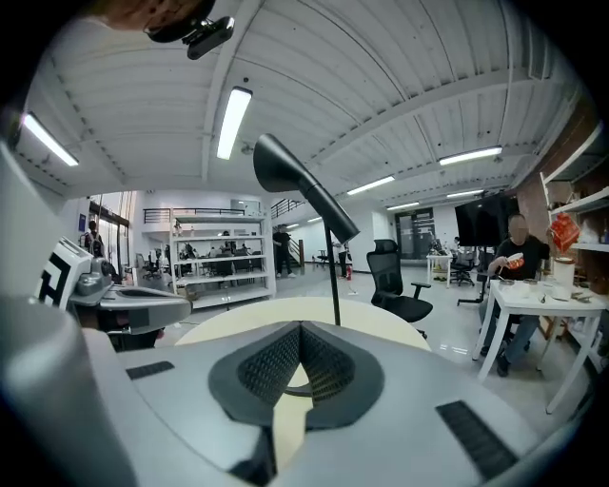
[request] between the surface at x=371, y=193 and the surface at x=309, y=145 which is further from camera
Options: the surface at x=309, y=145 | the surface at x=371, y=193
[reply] the surface at x=371, y=193
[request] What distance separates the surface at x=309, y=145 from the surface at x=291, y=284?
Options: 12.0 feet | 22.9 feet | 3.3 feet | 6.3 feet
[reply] 12.0 feet
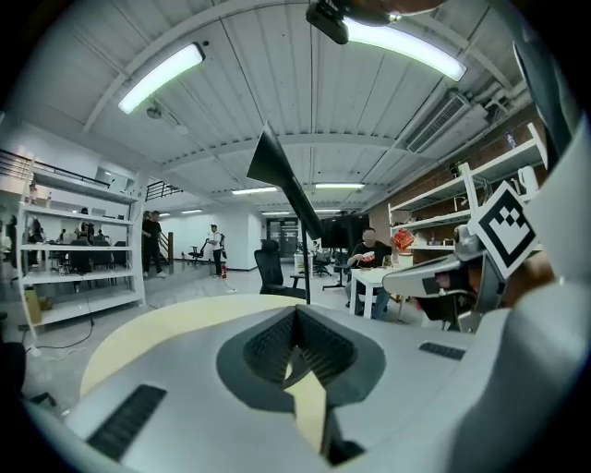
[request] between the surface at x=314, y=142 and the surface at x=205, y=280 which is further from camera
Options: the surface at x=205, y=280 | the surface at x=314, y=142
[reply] the surface at x=205, y=280
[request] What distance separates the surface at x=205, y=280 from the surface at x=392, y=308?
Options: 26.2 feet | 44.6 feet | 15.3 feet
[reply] 15.3 feet
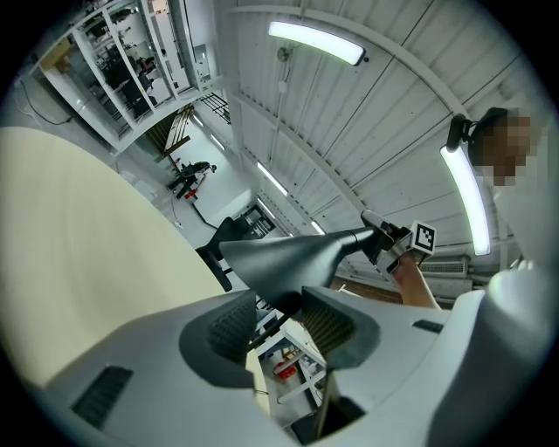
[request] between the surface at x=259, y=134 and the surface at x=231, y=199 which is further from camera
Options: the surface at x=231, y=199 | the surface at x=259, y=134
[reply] the surface at x=231, y=199
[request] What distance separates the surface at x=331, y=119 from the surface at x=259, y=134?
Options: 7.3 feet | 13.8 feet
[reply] 7.3 feet
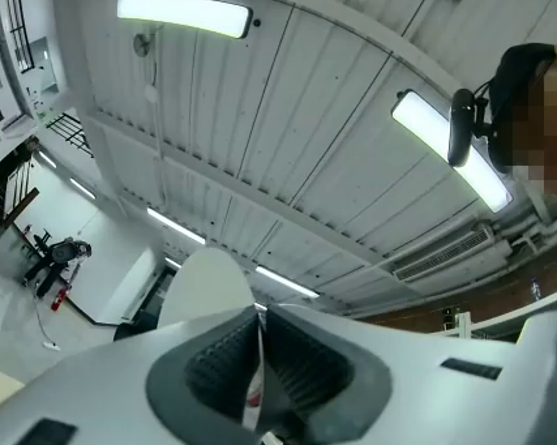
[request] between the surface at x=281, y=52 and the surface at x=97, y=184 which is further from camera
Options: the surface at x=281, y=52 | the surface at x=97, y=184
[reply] the surface at x=97, y=184
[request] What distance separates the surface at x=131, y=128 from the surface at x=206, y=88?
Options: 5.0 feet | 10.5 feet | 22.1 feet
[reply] 5.0 feet
